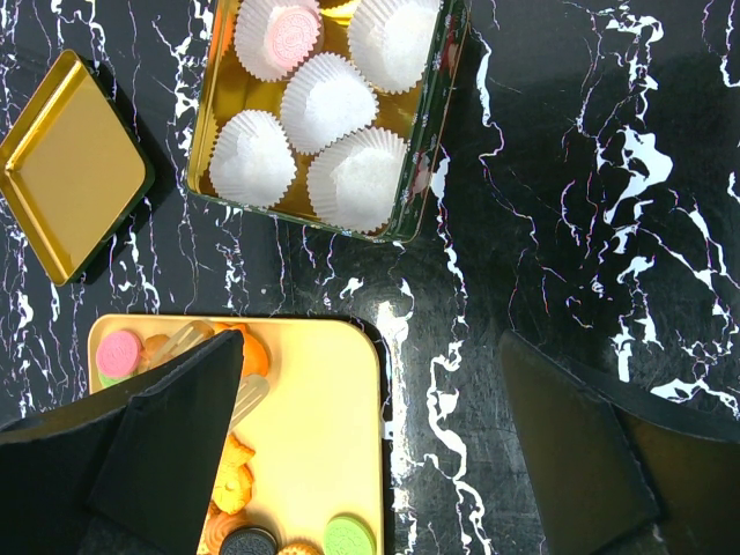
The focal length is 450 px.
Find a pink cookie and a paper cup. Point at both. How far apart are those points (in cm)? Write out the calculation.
Pink cookie: at (117, 357), depth ≈ 42.1 cm
Paper cup: at (252, 168), depth ≈ 34.0 cm
Gap across the image ≈ 21.7 cm
Depth gap = 42.1 - 34.0 = 8.1 cm
Total distance = √(gap across the image² + depth gap²) = √(21.7² + 8.1²) = 23.2 cm
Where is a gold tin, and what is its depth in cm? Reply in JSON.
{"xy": [75, 170], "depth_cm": 45.8}
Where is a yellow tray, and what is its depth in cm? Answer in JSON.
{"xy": [312, 433], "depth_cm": 36.0}
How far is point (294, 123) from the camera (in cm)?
32.4
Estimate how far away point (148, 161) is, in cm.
40.7
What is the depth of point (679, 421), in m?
0.074
